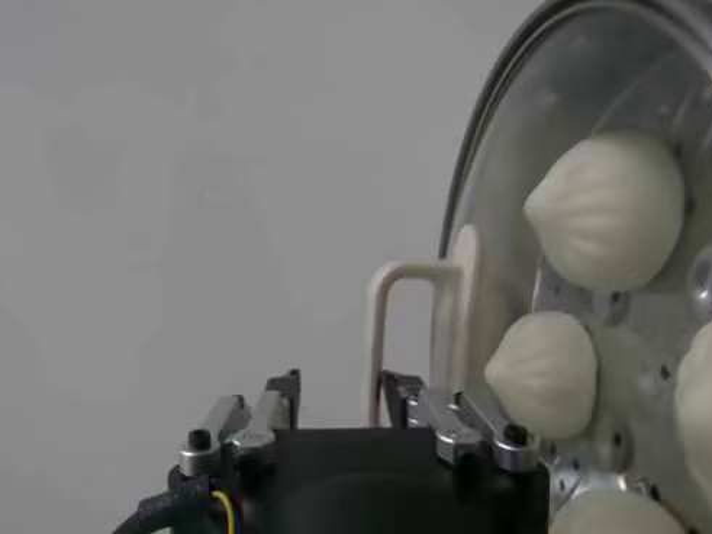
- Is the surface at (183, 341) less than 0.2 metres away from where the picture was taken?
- no
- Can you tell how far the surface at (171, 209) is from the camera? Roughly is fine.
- 0.53 metres
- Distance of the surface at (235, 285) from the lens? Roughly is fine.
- 0.52 metres
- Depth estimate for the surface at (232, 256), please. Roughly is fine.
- 0.53 metres
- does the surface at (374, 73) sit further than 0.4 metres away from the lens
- yes
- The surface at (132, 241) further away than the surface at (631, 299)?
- yes
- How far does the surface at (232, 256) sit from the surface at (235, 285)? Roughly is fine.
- 0.03 metres
